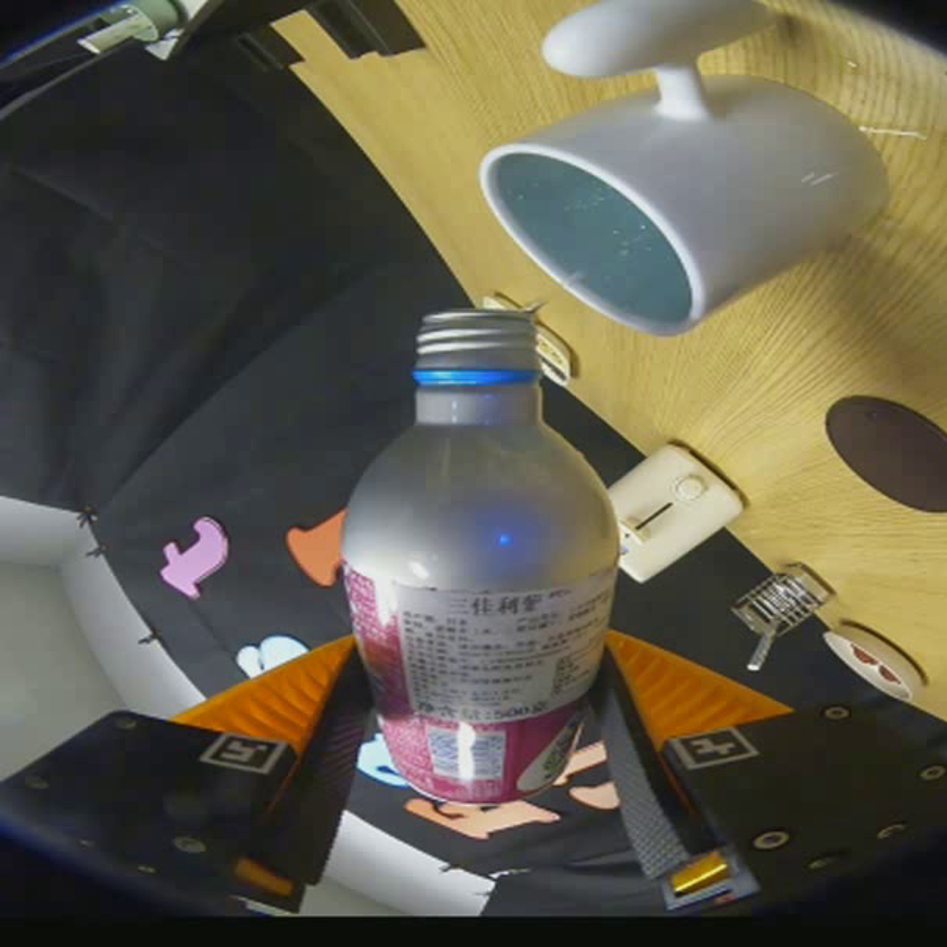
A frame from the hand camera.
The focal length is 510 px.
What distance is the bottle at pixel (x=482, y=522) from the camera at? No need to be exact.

It's 9 centimeters away.

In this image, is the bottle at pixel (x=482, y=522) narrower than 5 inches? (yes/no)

yes

